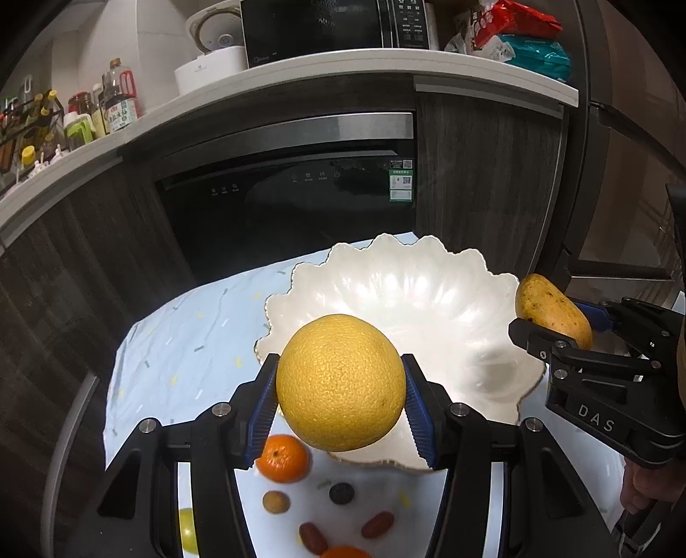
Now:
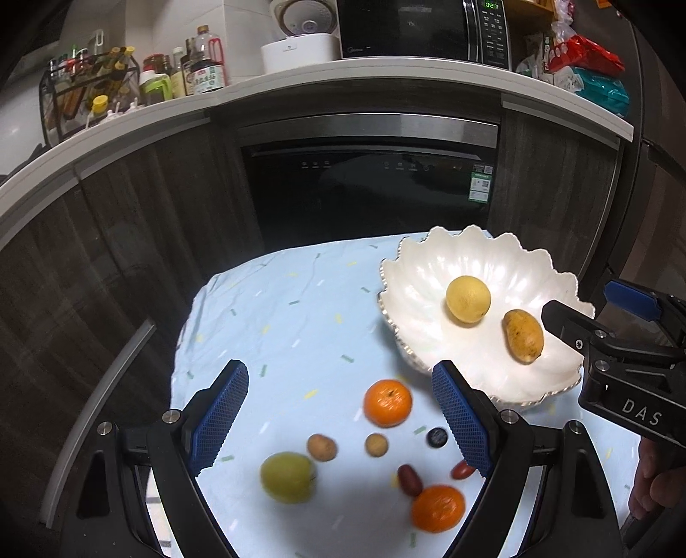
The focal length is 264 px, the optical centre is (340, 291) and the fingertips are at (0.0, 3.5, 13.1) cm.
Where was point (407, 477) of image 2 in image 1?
[310, 536]
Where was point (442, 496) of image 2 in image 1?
[348, 556]
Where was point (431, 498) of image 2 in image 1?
[337, 557]
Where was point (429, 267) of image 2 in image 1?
[335, 289]
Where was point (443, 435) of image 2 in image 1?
[348, 492]
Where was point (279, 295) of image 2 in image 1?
[187, 342]
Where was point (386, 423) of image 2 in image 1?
[284, 478]
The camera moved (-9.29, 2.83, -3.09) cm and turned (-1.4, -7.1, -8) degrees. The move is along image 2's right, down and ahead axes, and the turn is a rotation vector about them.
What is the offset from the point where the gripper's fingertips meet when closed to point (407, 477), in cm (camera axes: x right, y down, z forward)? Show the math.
Match in image 1: (310, 536)
Lens distortion: too large to triangulate
Estimated depth ~ 17.8 cm
Right of the camera ~ 5.8 cm
Down from the camera ~ 15.8 cm
Offset = (right, down, depth) - fingertips = (5.8, 15.8, 17.8) - (0.0, 3.5, 13.1) = (5.8, 12.3, 4.7) cm
Between the fingers? no
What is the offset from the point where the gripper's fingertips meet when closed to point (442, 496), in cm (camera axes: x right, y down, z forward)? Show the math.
Match in image 1: (348, 556)
Lens distortion: too large to triangulate
Estimated depth ~ 14.6 cm
Right of the camera ~ 7.8 cm
Down from the camera ~ 15.7 cm
Offset = (right, down, depth) - fingertips = (7.8, 15.7, 14.6) - (0.0, 3.5, 13.1) = (7.8, 12.2, 1.5) cm
Between the fingers? no
